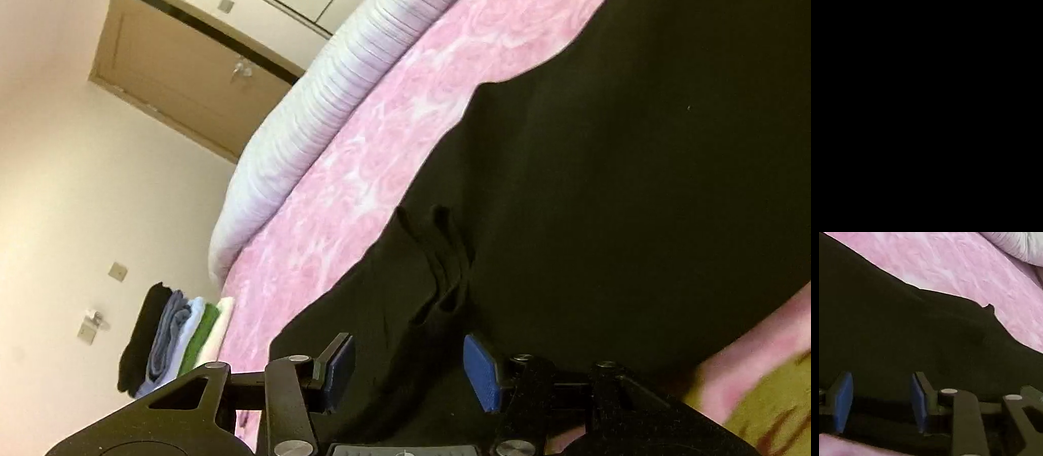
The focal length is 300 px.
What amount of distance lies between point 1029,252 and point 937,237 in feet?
1.57

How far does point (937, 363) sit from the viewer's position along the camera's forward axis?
0.29 meters

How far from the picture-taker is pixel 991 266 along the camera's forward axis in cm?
76.8

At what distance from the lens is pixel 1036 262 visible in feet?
3.24

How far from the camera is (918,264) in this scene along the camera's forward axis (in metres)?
0.46

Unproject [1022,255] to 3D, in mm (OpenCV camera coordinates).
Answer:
(323, -290, 958)

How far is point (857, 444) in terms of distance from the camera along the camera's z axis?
195mm

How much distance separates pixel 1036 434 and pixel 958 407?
0.03m

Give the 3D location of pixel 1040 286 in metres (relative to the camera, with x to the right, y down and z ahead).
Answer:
(0.430, -0.211, 1.089)

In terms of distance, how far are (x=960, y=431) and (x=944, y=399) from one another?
2.8 cm

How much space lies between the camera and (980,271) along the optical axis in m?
0.69

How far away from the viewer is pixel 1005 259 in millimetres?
920

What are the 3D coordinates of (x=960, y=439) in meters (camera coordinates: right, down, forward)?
(0.008, 0.025, 0.076)

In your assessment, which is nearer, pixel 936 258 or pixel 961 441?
pixel 961 441

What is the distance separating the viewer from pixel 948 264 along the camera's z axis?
568 millimetres

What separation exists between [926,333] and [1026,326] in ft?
1.42

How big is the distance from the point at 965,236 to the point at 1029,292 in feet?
0.93

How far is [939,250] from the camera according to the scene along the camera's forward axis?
585 mm

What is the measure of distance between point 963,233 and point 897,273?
45.1 cm
